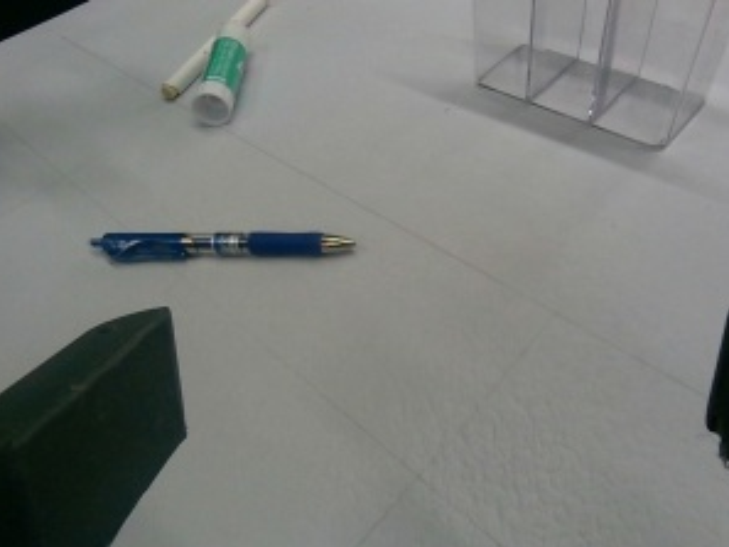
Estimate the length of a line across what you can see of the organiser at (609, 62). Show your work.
Real span ≈ 13.0 cm
Edge pixels: (477, 73), (713, 73)
Span in the image = 713 - 477 = 236 px
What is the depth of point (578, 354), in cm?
21.9
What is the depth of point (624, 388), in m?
0.208
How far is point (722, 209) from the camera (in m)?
0.256
